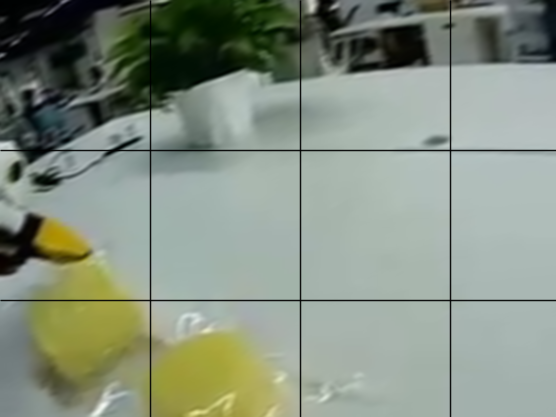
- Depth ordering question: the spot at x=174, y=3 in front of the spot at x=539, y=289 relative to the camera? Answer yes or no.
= no
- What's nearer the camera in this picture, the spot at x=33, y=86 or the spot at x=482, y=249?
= spot at x=482, y=249
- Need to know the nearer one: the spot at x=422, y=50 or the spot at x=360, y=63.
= spot at x=422, y=50
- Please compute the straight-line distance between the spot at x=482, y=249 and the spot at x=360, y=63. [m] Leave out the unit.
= 4.05
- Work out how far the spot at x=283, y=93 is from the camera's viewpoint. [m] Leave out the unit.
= 1.21
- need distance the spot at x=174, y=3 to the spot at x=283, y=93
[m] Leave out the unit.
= 0.51
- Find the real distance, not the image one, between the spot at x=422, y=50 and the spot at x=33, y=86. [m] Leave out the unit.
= 5.56
